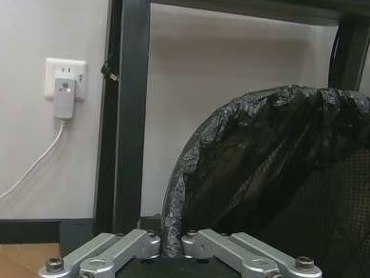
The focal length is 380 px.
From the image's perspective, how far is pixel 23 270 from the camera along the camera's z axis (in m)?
0.765

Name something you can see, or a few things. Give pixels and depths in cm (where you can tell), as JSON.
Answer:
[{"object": "bin", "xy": [298, 182]}, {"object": "wall socket", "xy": [63, 67], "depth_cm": 77.9}]

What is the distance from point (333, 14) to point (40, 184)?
2.289 feet

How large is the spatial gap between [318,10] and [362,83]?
39.8cm

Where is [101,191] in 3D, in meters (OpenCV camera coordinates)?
(-0.168, 0.106, 0.739)

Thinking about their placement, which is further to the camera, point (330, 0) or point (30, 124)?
point (30, 124)

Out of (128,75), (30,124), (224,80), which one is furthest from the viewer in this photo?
(224,80)

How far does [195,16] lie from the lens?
0.842 metres

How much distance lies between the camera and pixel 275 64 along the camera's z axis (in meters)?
0.939

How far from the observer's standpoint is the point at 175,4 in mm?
736

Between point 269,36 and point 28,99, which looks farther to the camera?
point 269,36

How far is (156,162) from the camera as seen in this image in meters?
0.912

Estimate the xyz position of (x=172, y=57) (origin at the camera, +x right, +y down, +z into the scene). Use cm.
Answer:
(-3.1, -18.5, 85.3)

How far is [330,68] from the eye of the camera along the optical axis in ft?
2.930

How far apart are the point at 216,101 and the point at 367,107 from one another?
0.656 m

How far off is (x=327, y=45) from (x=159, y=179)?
1.762 ft

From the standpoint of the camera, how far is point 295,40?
36.97 inches

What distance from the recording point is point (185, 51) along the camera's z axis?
859mm
